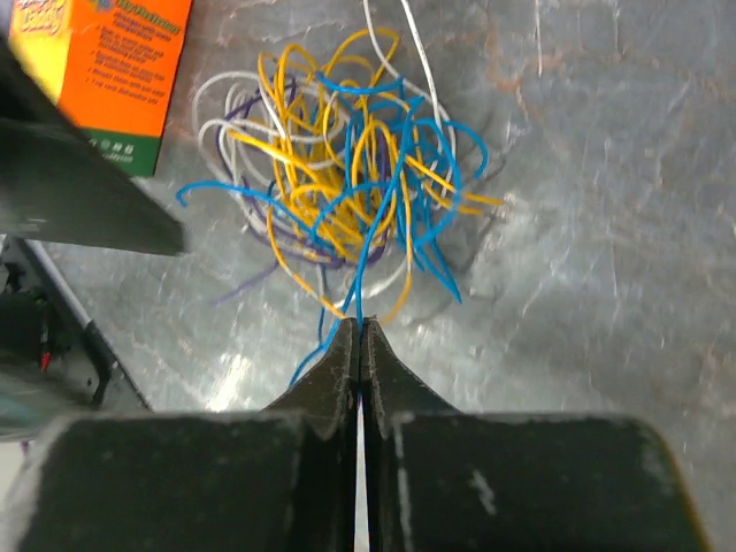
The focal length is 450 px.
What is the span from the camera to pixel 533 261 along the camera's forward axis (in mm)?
181

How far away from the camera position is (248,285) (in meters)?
0.267

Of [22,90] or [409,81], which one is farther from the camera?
[409,81]

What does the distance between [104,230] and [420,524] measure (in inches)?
7.34

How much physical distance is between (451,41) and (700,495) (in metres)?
0.200

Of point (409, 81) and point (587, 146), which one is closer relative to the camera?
point (587, 146)

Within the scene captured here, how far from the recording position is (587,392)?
0.172m

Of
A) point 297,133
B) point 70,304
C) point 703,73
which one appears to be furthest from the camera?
point 70,304

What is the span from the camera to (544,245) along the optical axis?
179 millimetres

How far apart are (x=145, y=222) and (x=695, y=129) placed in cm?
20.4

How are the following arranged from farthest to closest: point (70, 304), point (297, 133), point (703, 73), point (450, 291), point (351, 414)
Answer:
point (70, 304)
point (297, 133)
point (450, 291)
point (703, 73)
point (351, 414)

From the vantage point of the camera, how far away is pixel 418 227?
0.670 feet

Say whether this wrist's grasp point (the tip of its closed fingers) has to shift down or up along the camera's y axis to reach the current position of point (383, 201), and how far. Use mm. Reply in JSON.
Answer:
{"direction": "up", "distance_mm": 51}

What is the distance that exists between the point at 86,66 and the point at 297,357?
7.96 inches

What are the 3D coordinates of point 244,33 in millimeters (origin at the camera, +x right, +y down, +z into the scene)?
(-72, -143, 263)

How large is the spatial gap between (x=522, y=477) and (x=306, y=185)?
0.638 feet

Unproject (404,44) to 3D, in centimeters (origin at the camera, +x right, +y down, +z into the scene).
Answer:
(1.8, -10.9, 20.9)

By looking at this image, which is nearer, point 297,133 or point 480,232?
point 480,232

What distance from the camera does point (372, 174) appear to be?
210 mm

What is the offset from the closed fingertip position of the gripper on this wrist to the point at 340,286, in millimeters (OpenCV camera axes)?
(-11, -13, 82)

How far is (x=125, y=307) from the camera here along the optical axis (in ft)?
1.106

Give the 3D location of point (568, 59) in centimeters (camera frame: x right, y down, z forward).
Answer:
(7.8, -8.4, 17.2)

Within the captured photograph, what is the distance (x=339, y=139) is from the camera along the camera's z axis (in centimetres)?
22.3

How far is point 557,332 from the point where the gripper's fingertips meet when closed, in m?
0.083

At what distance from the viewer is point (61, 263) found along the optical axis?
38.7cm

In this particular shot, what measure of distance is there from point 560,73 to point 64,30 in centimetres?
25.3

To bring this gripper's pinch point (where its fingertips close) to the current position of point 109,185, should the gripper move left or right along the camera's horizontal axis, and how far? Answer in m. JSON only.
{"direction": "left", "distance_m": 0.094}
